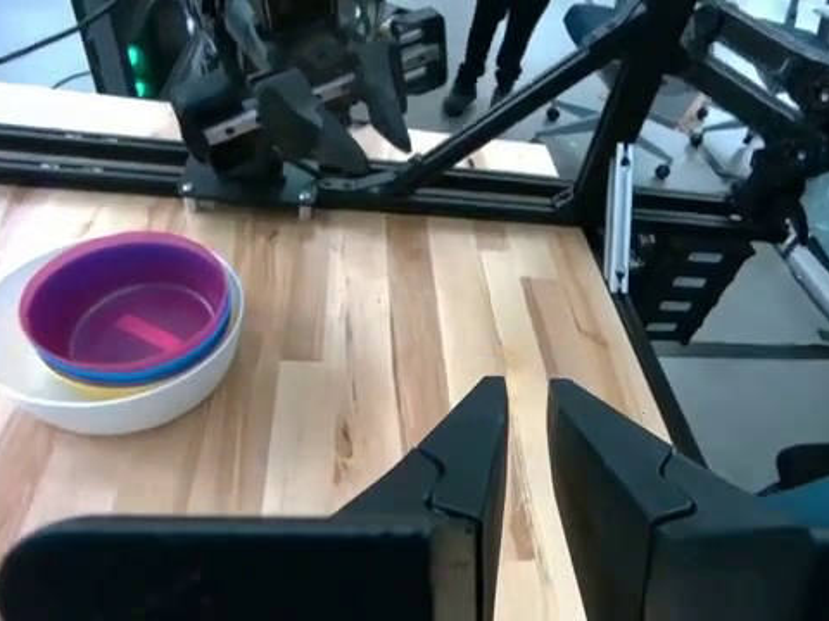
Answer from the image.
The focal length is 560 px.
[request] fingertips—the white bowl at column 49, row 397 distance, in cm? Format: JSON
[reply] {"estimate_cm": 35.2}
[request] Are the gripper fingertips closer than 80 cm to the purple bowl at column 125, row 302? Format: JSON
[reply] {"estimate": true}
